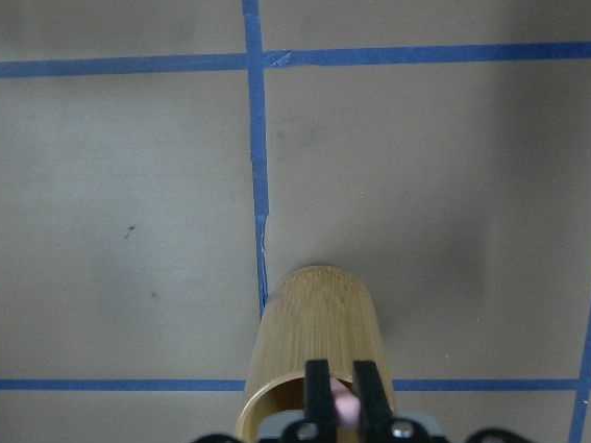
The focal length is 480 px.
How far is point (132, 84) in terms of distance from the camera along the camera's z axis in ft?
1.02

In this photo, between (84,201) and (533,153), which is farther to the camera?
(84,201)

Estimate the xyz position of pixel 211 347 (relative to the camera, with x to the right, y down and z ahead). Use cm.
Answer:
(-6.4, 9.6, 36.9)

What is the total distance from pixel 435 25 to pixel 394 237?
13.9cm

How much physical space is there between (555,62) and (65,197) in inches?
13.16

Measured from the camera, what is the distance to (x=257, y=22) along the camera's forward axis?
29.5cm

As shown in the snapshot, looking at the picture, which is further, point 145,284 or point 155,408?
point 155,408

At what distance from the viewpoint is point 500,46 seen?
0.29 m

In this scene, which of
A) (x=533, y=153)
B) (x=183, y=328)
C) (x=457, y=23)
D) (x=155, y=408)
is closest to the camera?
(x=457, y=23)

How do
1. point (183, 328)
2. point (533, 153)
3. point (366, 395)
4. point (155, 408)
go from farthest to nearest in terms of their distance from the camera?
point (155, 408), point (183, 328), point (533, 153), point (366, 395)

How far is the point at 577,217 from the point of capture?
32.1 centimetres

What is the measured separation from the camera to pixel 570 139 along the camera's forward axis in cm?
30.5

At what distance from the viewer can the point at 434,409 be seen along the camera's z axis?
374 mm

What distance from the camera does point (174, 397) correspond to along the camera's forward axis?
38.5 cm

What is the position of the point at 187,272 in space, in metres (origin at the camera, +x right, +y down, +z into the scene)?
(-0.078, 0.037, 0.351)

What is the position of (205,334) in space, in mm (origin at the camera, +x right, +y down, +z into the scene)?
(-67, 85, 366)

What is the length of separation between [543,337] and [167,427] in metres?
0.30

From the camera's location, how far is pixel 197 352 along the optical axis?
0.37m

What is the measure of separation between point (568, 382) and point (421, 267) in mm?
149

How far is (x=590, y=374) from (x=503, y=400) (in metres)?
0.07

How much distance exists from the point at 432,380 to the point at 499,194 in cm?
15.1

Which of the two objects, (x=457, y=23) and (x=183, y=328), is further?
(x=183, y=328)

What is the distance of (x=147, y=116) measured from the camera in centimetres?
31.8
